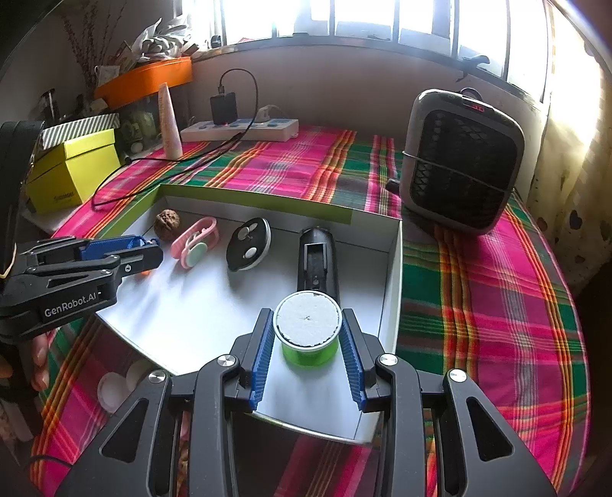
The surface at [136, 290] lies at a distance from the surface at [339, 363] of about 16.8 cm.
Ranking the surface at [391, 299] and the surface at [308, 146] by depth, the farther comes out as the surface at [308, 146].
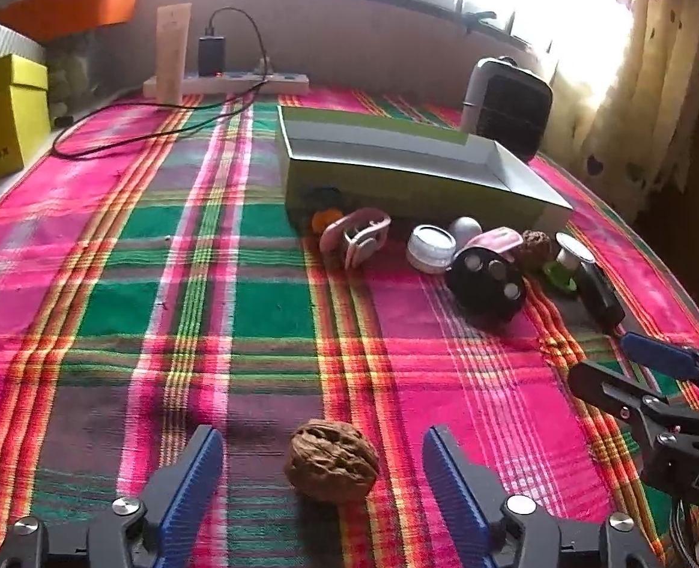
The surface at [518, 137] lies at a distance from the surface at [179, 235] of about 43.7 cm.
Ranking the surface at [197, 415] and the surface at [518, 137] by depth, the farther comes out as the surface at [518, 137].
